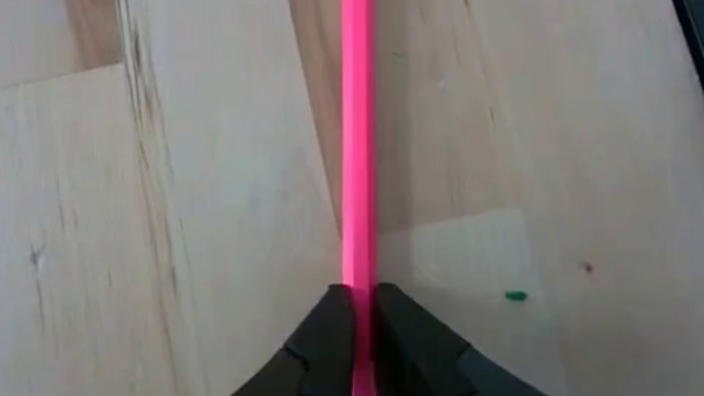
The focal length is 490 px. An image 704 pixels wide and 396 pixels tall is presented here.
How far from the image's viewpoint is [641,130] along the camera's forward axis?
0.100m

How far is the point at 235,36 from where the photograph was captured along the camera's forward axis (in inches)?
4.00

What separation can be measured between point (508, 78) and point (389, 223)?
38 mm

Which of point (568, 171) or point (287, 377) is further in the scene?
point (568, 171)

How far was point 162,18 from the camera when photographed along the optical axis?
0.102 meters

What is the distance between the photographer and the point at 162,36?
0.333 ft

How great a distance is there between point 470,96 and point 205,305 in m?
0.067

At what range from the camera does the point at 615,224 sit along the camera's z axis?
97 millimetres

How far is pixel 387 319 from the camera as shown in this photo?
0.084 meters

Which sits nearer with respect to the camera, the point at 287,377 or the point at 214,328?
the point at 287,377

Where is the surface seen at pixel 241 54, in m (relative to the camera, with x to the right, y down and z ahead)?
(-0.023, -0.030, 0.101)

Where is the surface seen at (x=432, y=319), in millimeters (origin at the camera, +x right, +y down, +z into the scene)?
(14, 22, 86)

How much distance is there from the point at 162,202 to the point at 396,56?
5.6cm

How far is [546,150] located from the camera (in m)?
0.099

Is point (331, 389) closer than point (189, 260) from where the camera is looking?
Yes

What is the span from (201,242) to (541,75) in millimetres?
76

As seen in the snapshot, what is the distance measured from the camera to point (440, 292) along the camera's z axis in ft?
0.307

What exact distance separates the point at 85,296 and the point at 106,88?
4.3 cm

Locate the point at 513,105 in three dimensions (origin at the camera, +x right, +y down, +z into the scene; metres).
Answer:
(0.032, -0.018, 0.100)

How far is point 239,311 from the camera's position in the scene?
0.091m
